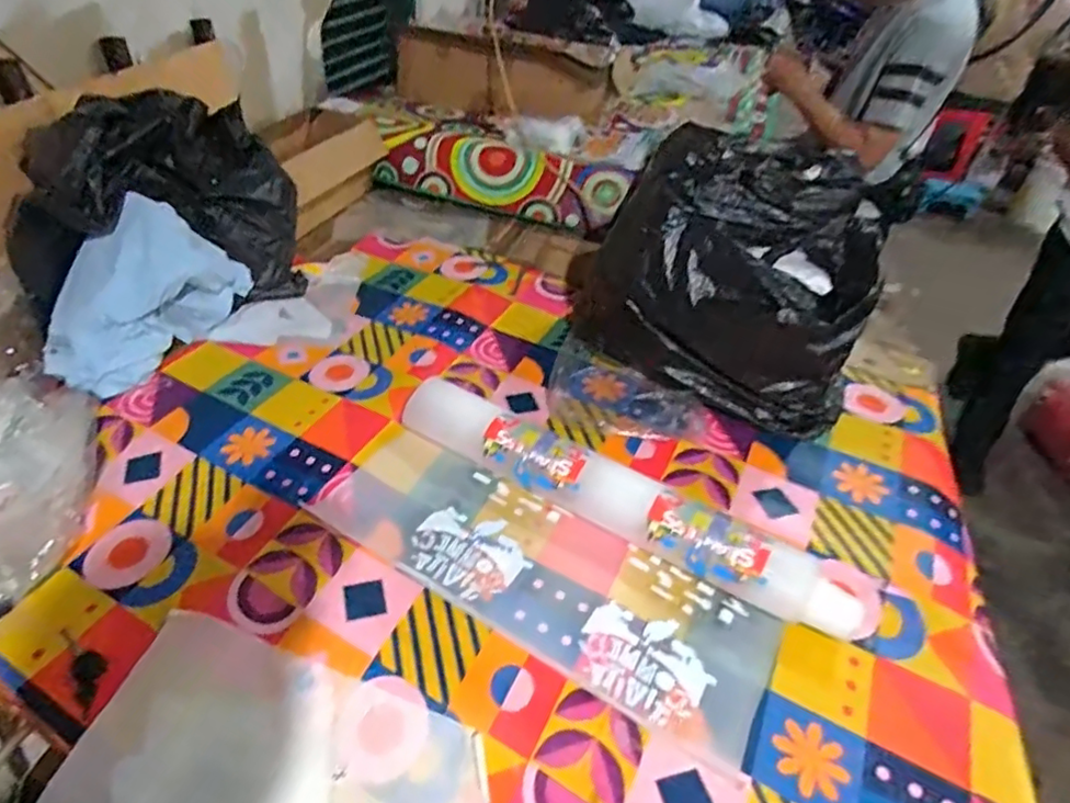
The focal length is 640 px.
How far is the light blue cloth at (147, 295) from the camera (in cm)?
110.0
